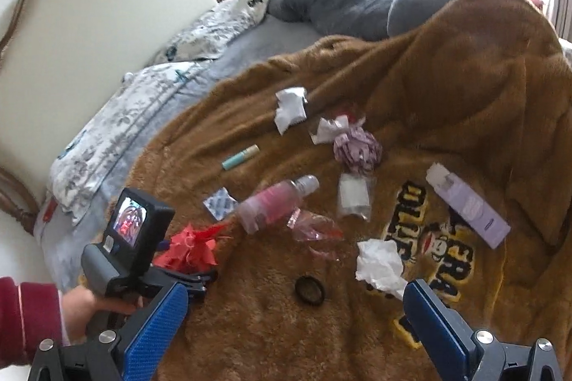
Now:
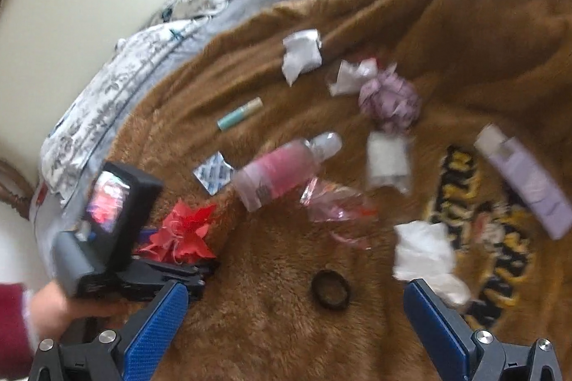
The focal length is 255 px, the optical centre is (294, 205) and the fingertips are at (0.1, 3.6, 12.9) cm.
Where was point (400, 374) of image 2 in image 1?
[364, 353]
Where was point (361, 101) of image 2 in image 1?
[335, 149]
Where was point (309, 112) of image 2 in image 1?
[295, 157]
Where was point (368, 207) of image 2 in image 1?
[336, 230]
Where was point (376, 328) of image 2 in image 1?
[344, 318]
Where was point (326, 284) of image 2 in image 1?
[306, 286]
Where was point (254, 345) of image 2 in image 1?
[251, 333]
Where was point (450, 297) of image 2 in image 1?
[399, 293]
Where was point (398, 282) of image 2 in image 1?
[358, 282]
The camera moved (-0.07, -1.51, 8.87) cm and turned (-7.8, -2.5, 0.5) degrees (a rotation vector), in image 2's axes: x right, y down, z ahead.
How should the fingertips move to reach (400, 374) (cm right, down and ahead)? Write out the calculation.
Match in image 1: (364, 353)
Lens distortion: too large to triangulate
Estimated depth ~ 16.7 cm
Right of the camera ~ 8.9 cm
Down from the camera ~ 14.3 cm
From the fingertips = (right, down, depth) - fingertips = (8.9, 14.3, 16.7) - (0.1, 3.6, 12.9) = (8.8, 10.7, 3.8) cm
Between the fingers? no
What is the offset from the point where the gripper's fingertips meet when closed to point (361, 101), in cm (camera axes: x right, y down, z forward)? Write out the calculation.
Match in image 1: (335, 149)
Lens distortion: too large to triangulate
Estimated depth ~ 26.7 cm
Right of the camera ~ 7.6 cm
Down from the camera ~ -12.0 cm
From the fingertips = (right, down, depth) - fingertips = (7.6, -12.0, 26.7) - (0.1, 3.6, 12.9) = (7.5, -15.6, 13.8) cm
Between the fingers? no
